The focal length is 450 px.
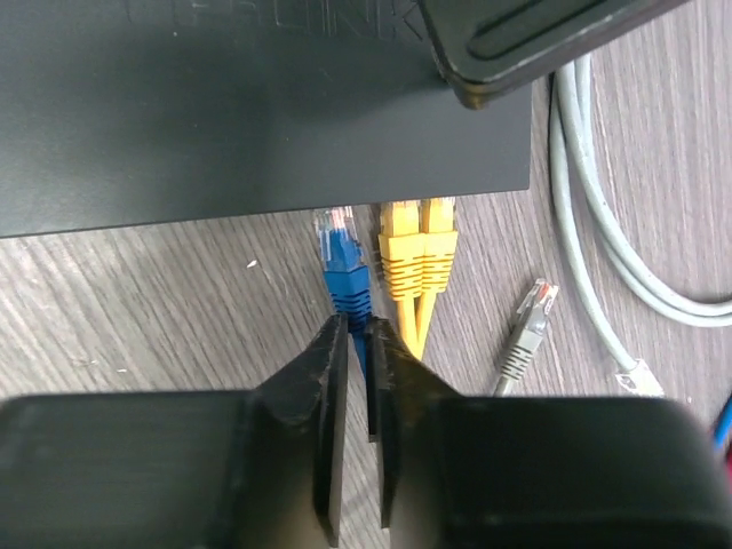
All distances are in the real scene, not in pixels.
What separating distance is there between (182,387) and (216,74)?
0.094m

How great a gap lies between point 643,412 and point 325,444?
0.053 m

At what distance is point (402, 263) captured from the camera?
0.478ft

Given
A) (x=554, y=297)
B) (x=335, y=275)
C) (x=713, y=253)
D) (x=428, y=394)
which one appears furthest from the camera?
(x=713, y=253)

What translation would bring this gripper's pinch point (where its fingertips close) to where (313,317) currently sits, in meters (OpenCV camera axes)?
(-0.016, -0.003, 0.005)

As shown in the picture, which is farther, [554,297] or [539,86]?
[554,297]

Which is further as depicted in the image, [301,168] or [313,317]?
[313,317]

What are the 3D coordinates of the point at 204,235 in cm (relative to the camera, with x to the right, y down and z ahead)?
(-4.9, -1.2, 13.5)

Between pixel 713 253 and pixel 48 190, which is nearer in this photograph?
pixel 48 190

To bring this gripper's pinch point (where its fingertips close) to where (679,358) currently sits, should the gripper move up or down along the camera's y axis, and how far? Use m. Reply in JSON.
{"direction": "down", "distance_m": 0.029}

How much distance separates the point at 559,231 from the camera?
0.192m

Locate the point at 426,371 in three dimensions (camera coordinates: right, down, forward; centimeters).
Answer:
(1.2, 2.1, 9.6)

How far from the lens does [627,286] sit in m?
0.218

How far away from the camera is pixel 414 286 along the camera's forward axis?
0.494 ft

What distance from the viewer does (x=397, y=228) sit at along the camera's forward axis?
0.142m

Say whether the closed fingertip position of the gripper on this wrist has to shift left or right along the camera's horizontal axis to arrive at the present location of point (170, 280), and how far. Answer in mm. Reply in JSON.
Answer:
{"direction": "left", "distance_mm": 56}

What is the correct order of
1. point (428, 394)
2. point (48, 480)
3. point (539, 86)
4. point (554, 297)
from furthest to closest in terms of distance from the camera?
point (554, 297), point (539, 86), point (428, 394), point (48, 480)

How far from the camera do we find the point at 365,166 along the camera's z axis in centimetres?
12.5

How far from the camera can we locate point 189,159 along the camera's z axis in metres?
0.106

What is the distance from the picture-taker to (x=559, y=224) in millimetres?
184

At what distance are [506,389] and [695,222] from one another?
13.8cm

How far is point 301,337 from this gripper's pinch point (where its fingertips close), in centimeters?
2.1

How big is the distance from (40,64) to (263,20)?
0.048 meters

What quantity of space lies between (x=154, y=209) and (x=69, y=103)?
0.089ft

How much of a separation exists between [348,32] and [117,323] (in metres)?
0.104

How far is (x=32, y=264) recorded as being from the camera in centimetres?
11.9

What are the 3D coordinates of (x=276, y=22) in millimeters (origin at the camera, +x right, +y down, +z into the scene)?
(-22, -61, 107)
